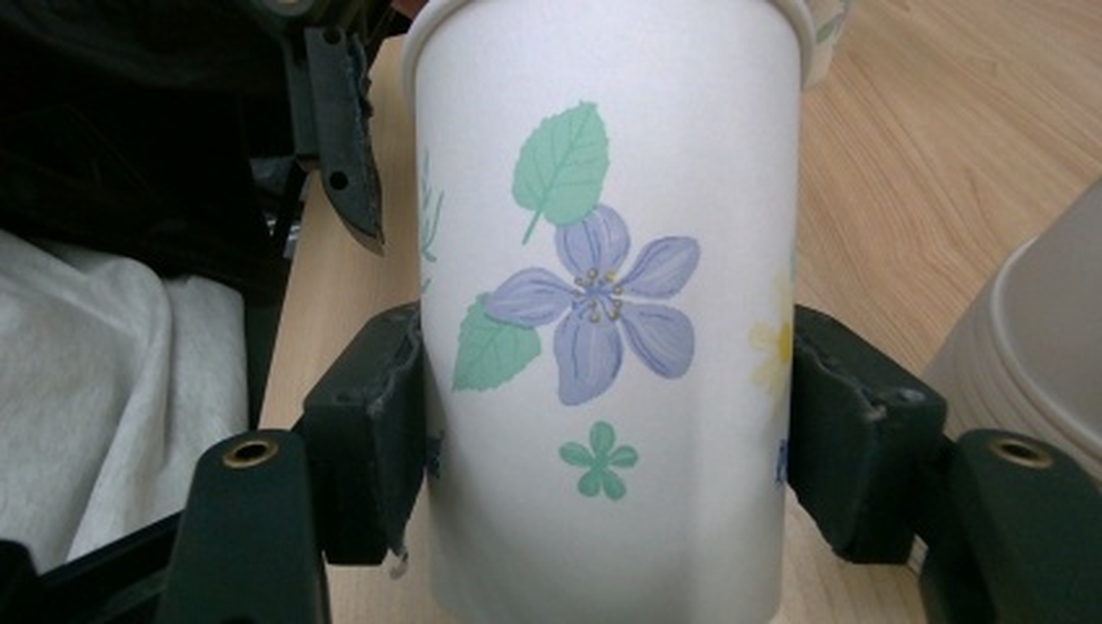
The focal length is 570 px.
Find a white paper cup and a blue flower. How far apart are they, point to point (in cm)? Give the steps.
White paper cup: pixel (606, 110), depth ≈ 6.6 cm
Blue flower: pixel (599, 310), depth ≈ 6.8 cm
Gap across the image ≈ 2.3 cm
Depth gap = 6.8 - 6.6 = 0.2 cm
Distance = √(gap across the image² + depth gap²) = √(2.3² + 0.2²) = 2.3 cm
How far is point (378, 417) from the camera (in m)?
0.066
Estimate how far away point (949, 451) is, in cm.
6.6
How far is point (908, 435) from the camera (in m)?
0.066
